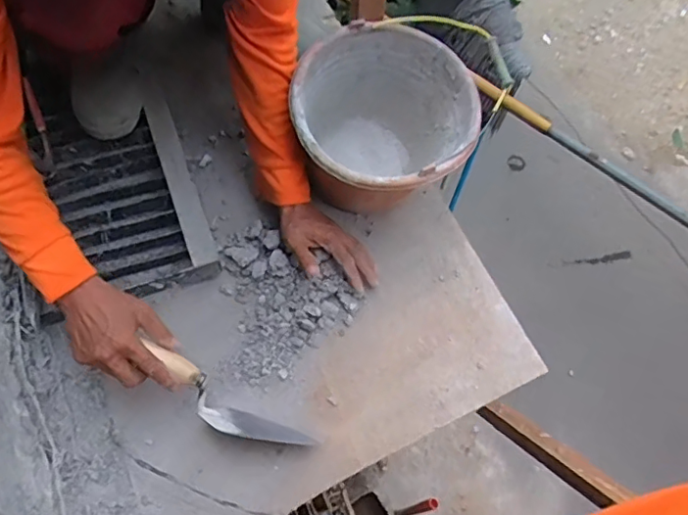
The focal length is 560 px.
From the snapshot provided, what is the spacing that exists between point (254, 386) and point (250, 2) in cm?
52.8

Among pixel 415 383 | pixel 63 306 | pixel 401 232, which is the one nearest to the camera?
pixel 63 306

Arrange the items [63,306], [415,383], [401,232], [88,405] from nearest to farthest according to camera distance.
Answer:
[63,306] < [88,405] < [415,383] < [401,232]

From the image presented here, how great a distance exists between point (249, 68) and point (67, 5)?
270 mm

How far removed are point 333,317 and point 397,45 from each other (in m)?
0.427

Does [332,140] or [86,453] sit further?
[332,140]

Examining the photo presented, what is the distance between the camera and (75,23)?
23.14 inches

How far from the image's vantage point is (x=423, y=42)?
0.849 m

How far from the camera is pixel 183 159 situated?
0.910 m

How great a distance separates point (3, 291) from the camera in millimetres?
762

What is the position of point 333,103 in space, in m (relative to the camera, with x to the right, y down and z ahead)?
(-0.017, -0.258, 0.936)

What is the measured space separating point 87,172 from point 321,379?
49.5 centimetres

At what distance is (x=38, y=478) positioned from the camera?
0.659 meters

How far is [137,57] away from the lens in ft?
3.003

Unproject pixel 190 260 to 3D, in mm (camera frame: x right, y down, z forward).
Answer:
(-224, 5, 811)

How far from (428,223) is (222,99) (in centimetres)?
43.6

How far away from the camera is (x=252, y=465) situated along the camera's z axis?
0.752 meters

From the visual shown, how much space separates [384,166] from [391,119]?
0.081 meters

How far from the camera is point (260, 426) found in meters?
0.740

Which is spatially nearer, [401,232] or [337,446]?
[337,446]

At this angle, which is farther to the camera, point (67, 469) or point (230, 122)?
point (230, 122)

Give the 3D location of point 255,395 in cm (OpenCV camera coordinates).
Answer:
(-12.7, 19.7, 79.2)

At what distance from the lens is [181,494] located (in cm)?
71.4
